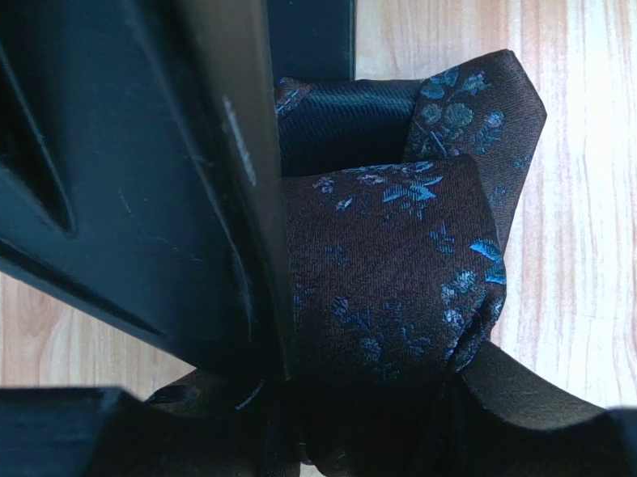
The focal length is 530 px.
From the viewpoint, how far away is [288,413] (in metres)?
0.088

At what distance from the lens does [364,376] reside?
97 millimetres

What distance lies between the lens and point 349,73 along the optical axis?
14.3 centimetres

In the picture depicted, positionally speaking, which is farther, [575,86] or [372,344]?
[575,86]

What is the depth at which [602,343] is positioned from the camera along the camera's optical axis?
150 mm

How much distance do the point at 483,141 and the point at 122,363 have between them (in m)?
0.125

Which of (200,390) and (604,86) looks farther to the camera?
(604,86)

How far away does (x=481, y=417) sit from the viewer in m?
0.059

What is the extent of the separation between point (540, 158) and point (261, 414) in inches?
4.75

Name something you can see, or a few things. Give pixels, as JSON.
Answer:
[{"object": "tie", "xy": [393, 262]}]

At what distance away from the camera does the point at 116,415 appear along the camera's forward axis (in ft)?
0.121

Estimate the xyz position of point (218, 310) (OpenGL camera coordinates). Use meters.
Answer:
(-0.013, -0.009, -0.069)

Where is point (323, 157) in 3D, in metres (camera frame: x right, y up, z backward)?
(0.002, 0.020, -0.132)

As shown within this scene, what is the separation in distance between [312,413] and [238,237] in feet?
0.188

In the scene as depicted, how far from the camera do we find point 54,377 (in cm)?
16.9

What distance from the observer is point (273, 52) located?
140 mm

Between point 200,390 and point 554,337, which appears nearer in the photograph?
point 200,390

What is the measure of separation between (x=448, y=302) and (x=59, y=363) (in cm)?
12.9
